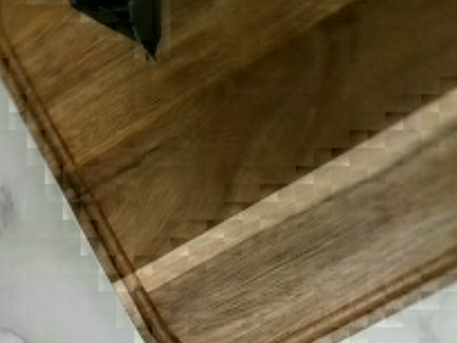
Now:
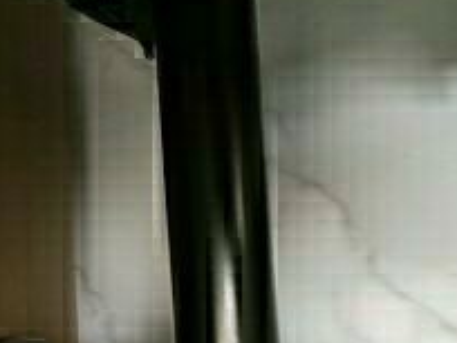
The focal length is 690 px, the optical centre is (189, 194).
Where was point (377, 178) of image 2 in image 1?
[35, 320]
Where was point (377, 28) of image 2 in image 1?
[19, 247]
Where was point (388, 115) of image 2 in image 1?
[34, 288]
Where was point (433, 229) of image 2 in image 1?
[66, 339]
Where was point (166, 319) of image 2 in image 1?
out of view
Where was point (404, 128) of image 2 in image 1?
[42, 293]
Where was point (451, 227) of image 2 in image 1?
[73, 336]
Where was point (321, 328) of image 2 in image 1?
out of view
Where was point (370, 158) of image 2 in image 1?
[30, 311]
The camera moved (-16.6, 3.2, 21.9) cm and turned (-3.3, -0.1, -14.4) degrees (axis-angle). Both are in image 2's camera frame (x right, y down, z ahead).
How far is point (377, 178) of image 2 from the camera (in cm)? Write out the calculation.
Same point in image 1: (35, 320)
Lens distortion: small
Without the rotation = (35, 320) rotated by (3.3, 0.1, 14.4) degrees = (16, 238)
Shift in x = 16 − 377 = -361 px
Pixels from centre = 16 − 189 = -173 px
Depth = (focal length × move right − pixels from centre × move ahead) / shift = (690 × (-16.6) − (-173) × 21.9) / (-361) = (-11454 − (-3788.7)) / (-361) = -7665.3 / (-361) = 21.2 cm
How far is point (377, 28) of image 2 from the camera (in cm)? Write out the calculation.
Same point in image 1: (19, 247)
Lens distortion: small
Without the rotation = (19, 247) rotated by (3.3, 0.1, 14.4) degrees = (18, 164)
Shift in x = 18 − 377 = -359 px
Pixels from centre = 18 − 189 = -171 px
Depth = (focal length × move right − pixels from centre × move ahead) / shift = (690 × (-16.6) − (-171) × 21.9) / (-359) = (-11454 − (-3744.9)) / (-359) = -7709.1 / (-359) = 21.5 cm
